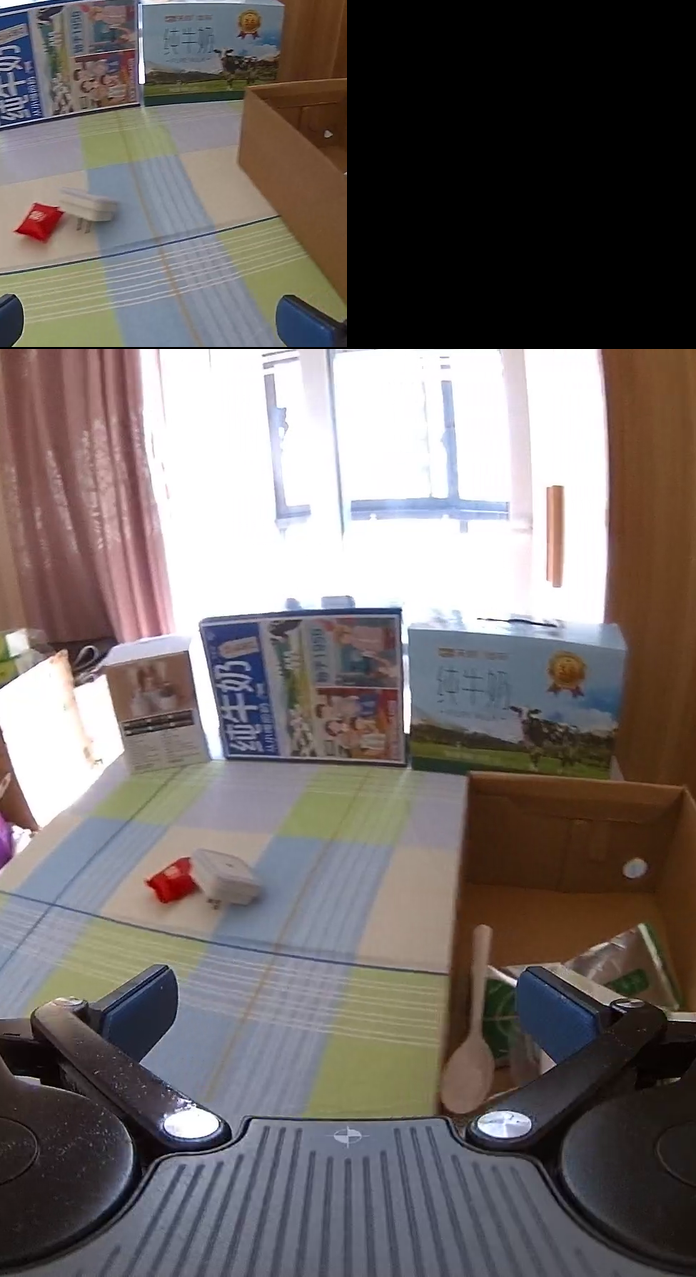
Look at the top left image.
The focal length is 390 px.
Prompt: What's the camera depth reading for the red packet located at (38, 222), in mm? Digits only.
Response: 463

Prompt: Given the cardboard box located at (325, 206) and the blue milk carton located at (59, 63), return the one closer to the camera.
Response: cardboard box

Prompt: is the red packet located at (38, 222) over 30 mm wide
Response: yes

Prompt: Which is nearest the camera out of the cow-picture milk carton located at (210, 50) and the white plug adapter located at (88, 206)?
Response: white plug adapter

